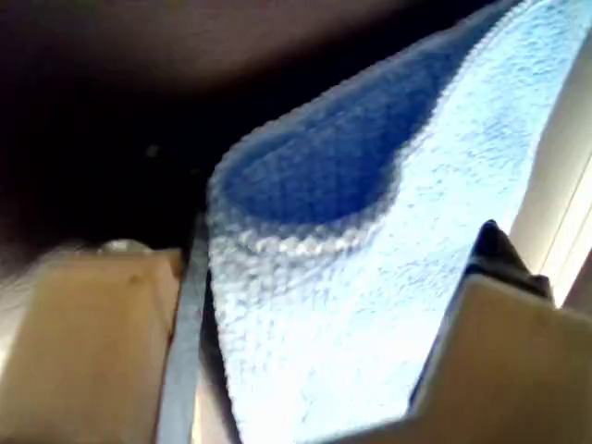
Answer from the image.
Please tell me the depth of point 27,27 as seen from the camera.
Options: 8.0 inches | 16.7 inches | 3.9 inches | 34.9 inches
3.9 inches
Tell me how far into the scene point 117,42 sits, measured from the camera.
Options: 4.3 inches | 2.2 inches | 1.1 inches
4.3 inches
I need the actual distance from point 27,27 to point 117,42, not the on-screen one.
Options: 1.4 inches | 0.7 inches
0.7 inches
